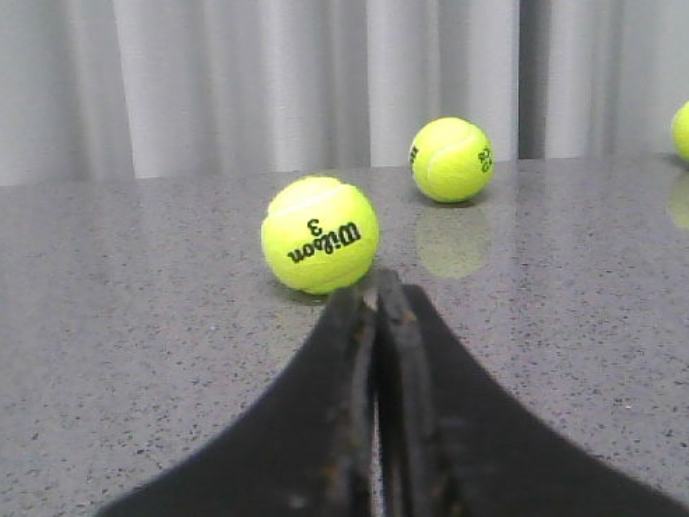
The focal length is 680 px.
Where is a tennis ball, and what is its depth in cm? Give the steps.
Location: (320, 224)
Edge pixels: (301, 289), (337, 180)
Apparent size = sqrt((337 - 301)**2 + (289 - 180)**2) = 115 px
True size ~ 6.5 cm
Distance from the camera = focal length * true size / apparent size = 680 * 6.5 / 115 = 38.4 cm
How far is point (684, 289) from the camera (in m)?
0.389
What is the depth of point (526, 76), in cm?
69.2
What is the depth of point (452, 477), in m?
0.064
